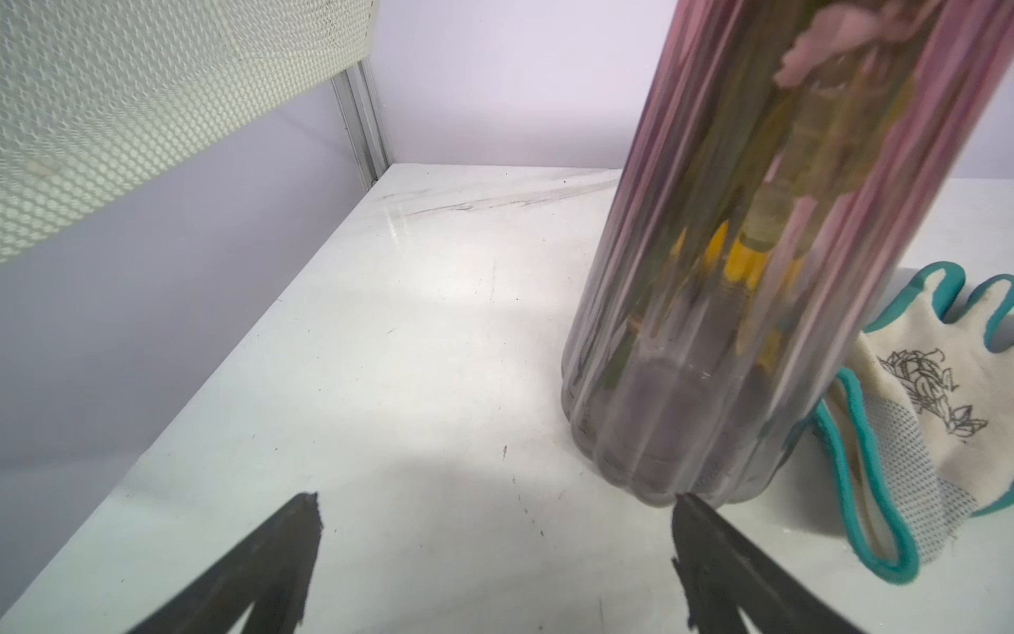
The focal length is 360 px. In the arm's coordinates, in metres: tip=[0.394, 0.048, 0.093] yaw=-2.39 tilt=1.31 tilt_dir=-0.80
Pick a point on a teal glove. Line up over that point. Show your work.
Teal glove: at (913, 417)
Where the gripper would land: (514, 591)
Error right in the image ≈ 0.184 m
Error up in the image ≈ 0.051 m
Image right, in the arm's axes = (cos(yaw), sin(yaw)) = (cos(-2.39), sin(-2.39)) = (-0.731, -0.683)
Image up, in the arm's axes = (-sin(yaw), cos(yaw)) = (0.683, -0.731)
Move = error right * image right + error up * image up = 0.184 * (-0.731, -0.683) + 0.051 * (0.683, -0.731) = (-0.100, -0.163) m
New position = tip + move = (0.394, 0.048) + (-0.100, -0.163) = (0.294, -0.115) m
Length of the move = sqrt((-0.100)^2 + (-0.163)^2) = 0.191 m
Lined up before the move (within 0.02 m)? 0.191 >= 0.02, so no
